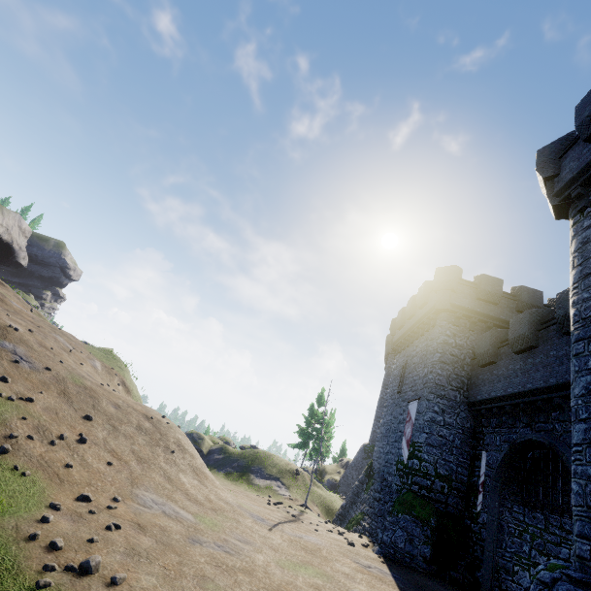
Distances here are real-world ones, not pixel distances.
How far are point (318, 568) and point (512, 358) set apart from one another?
1289cm

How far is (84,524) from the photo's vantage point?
6596 millimetres

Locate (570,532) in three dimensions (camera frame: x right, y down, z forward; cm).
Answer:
(1221, 1054, 1360)

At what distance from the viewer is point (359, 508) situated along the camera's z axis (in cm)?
2156

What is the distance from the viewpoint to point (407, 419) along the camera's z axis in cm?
2030

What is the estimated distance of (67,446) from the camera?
9.53 metres

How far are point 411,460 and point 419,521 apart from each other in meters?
3.16

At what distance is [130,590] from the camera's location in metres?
5.09

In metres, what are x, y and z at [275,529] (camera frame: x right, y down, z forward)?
(-0.79, 9.22, 12.00)

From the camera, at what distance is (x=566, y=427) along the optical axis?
11.7 meters

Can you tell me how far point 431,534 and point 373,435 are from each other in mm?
31297

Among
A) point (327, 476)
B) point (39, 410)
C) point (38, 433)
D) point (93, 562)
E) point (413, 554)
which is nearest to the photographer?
point (93, 562)

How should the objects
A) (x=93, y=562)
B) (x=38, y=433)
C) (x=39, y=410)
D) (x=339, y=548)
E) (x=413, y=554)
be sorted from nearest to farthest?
(x=93, y=562) < (x=38, y=433) < (x=39, y=410) < (x=339, y=548) < (x=413, y=554)

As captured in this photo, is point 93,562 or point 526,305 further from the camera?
point 526,305

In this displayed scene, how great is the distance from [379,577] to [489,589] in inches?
229

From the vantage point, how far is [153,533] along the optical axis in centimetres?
746

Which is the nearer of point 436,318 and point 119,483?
point 119,483

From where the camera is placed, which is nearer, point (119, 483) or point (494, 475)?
point (119, 483)

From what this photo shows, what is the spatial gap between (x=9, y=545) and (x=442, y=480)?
59.1ft

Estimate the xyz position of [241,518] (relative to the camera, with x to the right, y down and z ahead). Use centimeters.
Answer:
(-205, 849, 1158)

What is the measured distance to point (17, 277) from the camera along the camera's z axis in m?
69.5

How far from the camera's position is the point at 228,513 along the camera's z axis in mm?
11488

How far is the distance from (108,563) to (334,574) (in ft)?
23.3
